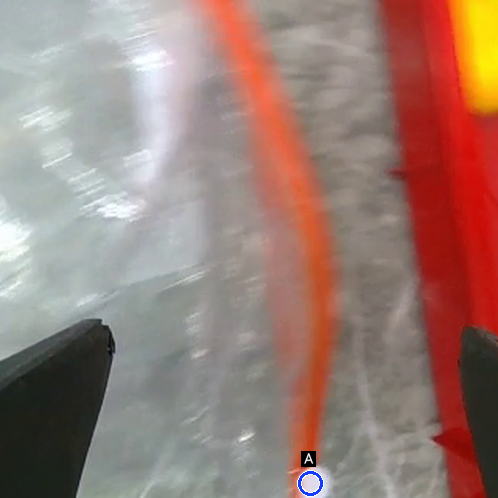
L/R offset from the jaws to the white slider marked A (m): 0.007 to the right
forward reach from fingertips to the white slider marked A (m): 0.022
